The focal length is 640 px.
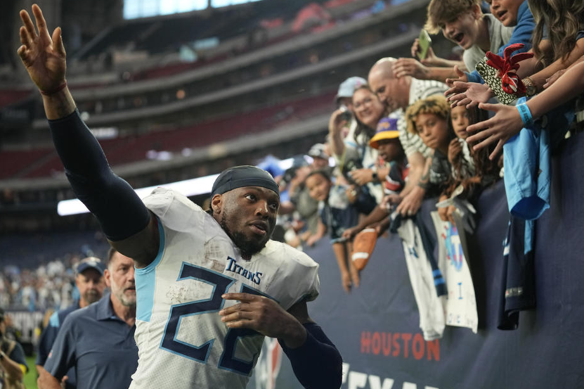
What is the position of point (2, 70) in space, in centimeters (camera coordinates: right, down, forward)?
(-1854, -795, 4089)

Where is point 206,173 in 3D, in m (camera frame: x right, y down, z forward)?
(-4.27, -1.03, 31.79)

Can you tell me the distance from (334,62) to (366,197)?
23123mm

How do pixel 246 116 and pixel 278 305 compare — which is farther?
pixel 246 116

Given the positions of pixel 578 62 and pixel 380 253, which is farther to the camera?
pixel 380 253

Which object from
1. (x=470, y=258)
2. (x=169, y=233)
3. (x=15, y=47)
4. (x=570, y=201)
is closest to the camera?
(x=169, y=233)

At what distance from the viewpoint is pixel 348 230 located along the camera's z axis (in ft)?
19.7

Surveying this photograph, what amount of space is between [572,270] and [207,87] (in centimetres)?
3527

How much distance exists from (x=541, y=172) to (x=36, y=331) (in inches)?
710

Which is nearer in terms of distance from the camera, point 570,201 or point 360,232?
point 570,201

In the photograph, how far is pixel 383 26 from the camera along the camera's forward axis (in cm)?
2745

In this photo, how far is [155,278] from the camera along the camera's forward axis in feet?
8.13

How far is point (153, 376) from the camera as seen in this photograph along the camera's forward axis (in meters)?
2.38

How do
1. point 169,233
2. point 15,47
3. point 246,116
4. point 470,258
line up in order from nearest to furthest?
point 169,233
point 470,258
point 246,116
point 15,47

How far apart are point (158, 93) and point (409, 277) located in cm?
3604

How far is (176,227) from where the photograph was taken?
2.48 m

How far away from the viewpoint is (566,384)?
3123 millimetres

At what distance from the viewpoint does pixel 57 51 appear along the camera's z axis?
206 centimetres

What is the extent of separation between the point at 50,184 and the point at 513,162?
113 ft

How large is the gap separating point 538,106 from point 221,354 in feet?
5.51

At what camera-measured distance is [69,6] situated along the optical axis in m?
42.0

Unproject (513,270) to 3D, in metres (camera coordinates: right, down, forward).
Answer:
(1.18, 0.40, 3.40)

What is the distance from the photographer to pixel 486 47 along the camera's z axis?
12.6ft
